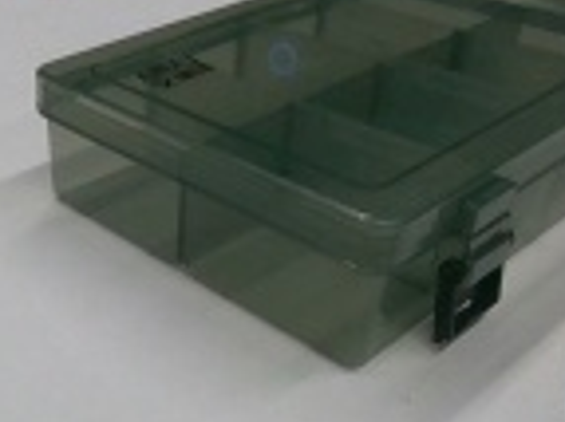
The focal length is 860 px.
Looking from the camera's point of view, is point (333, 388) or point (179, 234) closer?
point (333, 388)

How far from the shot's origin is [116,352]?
225 mm

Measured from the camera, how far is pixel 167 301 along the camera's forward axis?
24.8 cm

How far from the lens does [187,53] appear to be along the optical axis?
0.319 m

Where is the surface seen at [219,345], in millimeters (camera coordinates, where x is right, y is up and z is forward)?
(-17, -37, 233)

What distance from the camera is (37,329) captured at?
229 millimetres

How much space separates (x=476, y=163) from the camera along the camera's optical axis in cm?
23.8

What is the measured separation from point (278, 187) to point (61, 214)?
0.097 meters

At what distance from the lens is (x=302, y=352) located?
0.769ft

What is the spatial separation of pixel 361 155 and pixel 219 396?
0.080 metres

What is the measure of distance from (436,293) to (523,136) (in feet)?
0.175

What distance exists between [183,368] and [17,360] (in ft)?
0.145

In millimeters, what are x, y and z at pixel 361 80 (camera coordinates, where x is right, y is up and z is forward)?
(24, 42, 301)

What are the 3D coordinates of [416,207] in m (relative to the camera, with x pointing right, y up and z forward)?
(0.031, 0.000, 0.217)

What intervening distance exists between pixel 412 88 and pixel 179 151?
9.6cm

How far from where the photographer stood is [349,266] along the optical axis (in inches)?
8.33

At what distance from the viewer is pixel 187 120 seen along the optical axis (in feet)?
0.826

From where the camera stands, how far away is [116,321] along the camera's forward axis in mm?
237
